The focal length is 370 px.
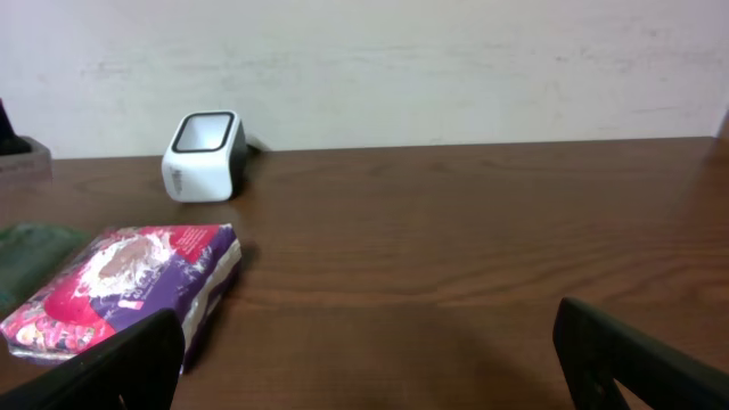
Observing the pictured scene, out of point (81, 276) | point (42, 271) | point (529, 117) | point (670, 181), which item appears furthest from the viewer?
point (529, 117)

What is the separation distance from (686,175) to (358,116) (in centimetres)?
42.9

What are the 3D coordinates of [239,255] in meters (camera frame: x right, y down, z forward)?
(-0.112, 0.048, 0.340)

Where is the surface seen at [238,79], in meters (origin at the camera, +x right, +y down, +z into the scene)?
(-0.179, -0.182, 0.539)

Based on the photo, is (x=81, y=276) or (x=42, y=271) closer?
(x=81, y=276)

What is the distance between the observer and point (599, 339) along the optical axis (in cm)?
7.6

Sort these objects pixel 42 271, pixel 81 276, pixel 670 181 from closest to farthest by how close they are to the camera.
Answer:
1. pixel 81 276
2. pixel 42 271
3. pixel 670 181

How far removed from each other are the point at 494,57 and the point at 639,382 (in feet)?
1.67

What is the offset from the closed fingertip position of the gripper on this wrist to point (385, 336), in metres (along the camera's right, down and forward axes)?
(0.018, 0.065, 0.182)

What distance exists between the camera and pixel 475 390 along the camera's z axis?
0.24 m

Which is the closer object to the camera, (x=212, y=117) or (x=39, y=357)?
(x=39, y=357)

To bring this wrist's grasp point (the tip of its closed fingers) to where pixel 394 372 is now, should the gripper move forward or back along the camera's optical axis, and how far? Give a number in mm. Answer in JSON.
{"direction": "forward", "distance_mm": 156}

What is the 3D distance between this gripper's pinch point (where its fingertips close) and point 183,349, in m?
0.05

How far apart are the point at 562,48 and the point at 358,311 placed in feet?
1.45

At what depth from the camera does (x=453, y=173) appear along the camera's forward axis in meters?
0.49

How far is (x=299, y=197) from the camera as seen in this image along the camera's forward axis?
46.4 cm

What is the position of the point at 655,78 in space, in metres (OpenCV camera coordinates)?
(0.404, -0.172, 0.501)

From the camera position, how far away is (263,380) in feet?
0.83

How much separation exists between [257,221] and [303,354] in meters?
0.20

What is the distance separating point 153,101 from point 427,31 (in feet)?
1.38

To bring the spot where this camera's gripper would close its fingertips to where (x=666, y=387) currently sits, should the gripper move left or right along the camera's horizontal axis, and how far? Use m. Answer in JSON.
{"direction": "right", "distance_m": 0.051}

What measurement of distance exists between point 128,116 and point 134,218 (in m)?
0.22

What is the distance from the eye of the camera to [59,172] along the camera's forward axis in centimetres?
58.3

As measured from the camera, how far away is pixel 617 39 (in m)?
0.48

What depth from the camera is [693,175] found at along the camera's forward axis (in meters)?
0.45

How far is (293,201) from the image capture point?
45.7cm

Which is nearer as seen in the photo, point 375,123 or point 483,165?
point 483,165
